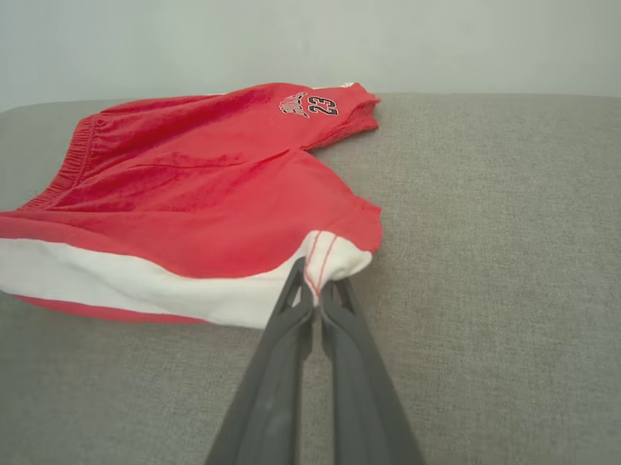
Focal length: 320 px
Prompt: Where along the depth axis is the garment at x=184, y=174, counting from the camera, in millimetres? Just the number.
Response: 302

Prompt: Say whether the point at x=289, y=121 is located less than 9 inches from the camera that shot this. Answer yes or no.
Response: No

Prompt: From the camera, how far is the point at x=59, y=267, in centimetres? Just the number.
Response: 20.6

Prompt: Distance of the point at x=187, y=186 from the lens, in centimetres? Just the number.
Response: 28.8

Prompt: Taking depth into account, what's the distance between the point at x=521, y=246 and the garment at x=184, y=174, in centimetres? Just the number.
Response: 28.3

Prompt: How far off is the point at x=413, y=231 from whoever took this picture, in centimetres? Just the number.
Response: 22.8

